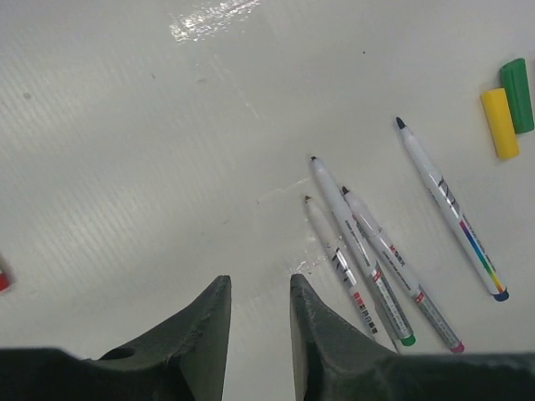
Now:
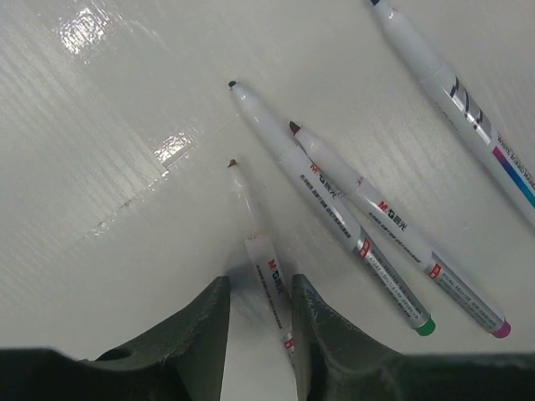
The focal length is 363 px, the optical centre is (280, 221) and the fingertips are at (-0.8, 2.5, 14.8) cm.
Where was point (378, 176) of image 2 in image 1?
[389, 229]
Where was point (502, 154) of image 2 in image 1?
[464, 225]
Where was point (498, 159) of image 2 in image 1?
[462, 228]
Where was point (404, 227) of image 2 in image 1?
[403, 264]
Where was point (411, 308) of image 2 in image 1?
[402, 323]
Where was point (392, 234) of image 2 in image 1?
[395, 268]
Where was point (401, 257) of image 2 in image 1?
[398, 285]
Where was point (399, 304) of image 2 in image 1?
[394, 319]
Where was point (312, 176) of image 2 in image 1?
[352, 222]
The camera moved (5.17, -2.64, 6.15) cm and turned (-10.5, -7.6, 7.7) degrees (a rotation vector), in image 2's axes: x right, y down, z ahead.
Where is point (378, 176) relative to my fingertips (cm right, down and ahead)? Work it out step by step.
Match in image 1: (389, 229)
Lens distortion: small
Corrected for the turn = (389, 229) rotated by (10.5, 7.6, -7.7) degrees = (442, 142)
Shift in x = 442 - 378 = 64 px
Pixels from centre = 442 - 280 = 162 px
Depth = (focal length * move right - pixels from centre * move ahead) / shift = (363 * 5.17 - 162 * 6.15) / 64 = (1876.71 - 996.3) / 64 = 880.41 / 64 = 13.8 cm
Right of the camera = (x - centre x) * depth / focal length = (378 - 280) * 13.8 / 363 = 3.7 cm
Down from the camera = (y - centre y) * depth / focal length = (176 - 221) * 13.8 / 363 = -1.7 cm
Offset = (right, down, depth) - fingertips = (3.7, -1.7, 13.8) - (-0.8, 2.5, 14.8) = (4.5, -4.2, -1.0) cm
Between the fingers? no
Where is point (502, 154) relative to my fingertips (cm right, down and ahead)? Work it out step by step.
Match in image 1: (464, 225)
Lens distortion: small
Corrected for the turn = (464, 225) rotated by (10.5, 7.6, -7.7) degrees = (528, 124)
Shift in y = 124 - 154 = -30 px
Pixels from centre = 124 - 221 = -97 px
Depth = (focal length * move down - pixels from centre * move ahead) / shift = (363 * (-2.64) - (-97) * 6.15) / (-30) = (-958.32 - (-596.55)) / (-30) = -361.77 / (-30) = 12.1 cm
Right of the camera = (x - centre x) * depth / focal length = (502 - 280) * 12.1 / 363 = 7.4 cm
Down from the camera = (y - centre y) * depth / focal length = (154 - 221) * 12.1 / 363 = -2.2 cm
Offset = (right, down, depth) - fingertips = (7.4, -2.2, 12.1) - (-0.8, 2.5, 14.8) = (8.2, -4.7, -2.7) cm
Between the fingers? no
